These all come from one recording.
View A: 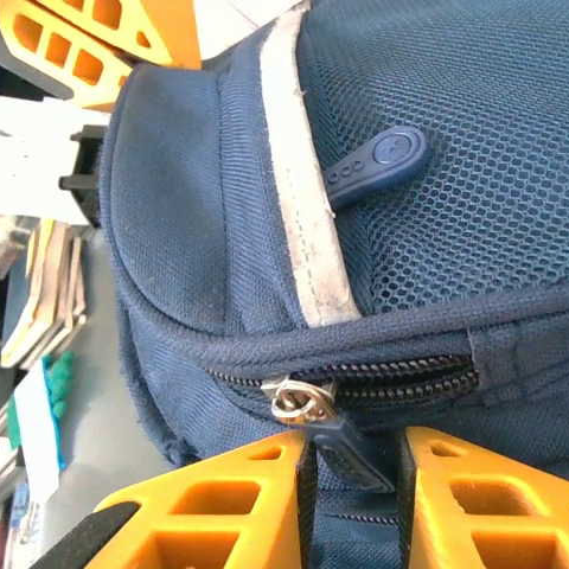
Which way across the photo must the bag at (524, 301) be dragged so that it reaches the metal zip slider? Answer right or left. Left
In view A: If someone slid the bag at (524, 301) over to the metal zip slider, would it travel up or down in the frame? Down
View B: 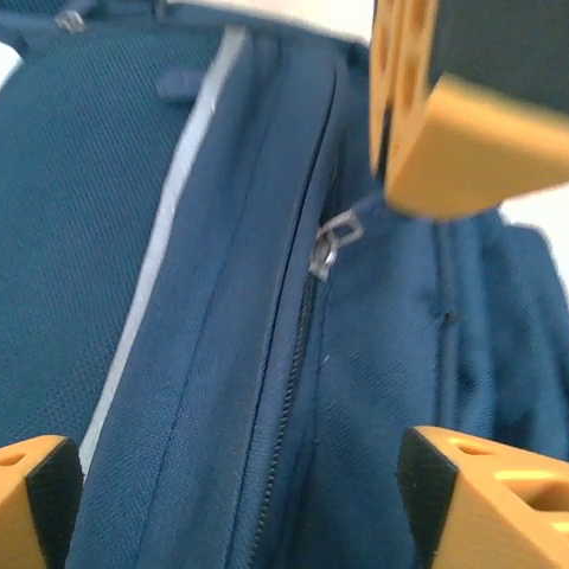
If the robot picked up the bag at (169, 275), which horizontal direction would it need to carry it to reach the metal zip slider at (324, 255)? Right
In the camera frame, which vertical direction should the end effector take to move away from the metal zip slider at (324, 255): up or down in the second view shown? Down
